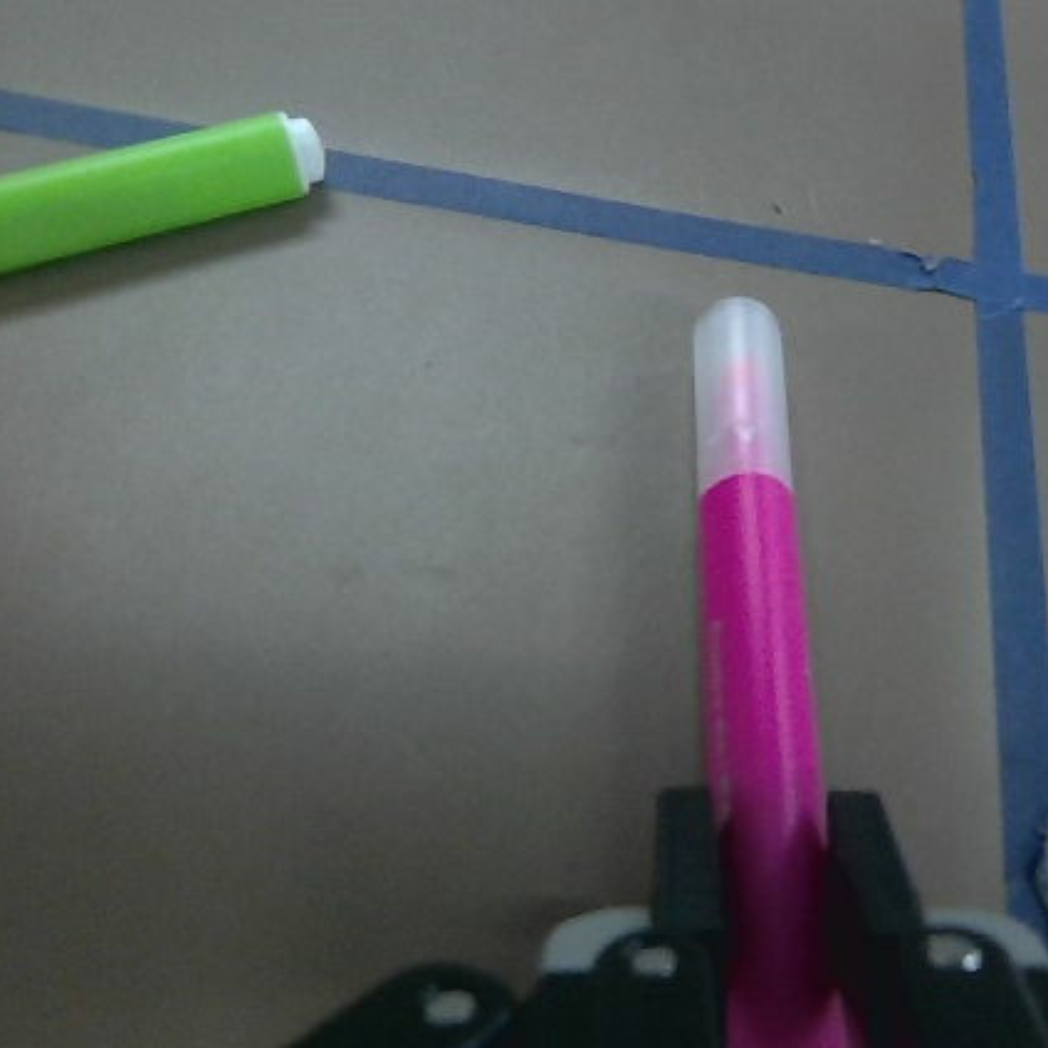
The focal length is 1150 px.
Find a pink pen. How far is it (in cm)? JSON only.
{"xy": [764, 774], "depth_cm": 15.1}
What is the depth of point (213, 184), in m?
0.204
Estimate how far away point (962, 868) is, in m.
0.170
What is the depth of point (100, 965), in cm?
14.8
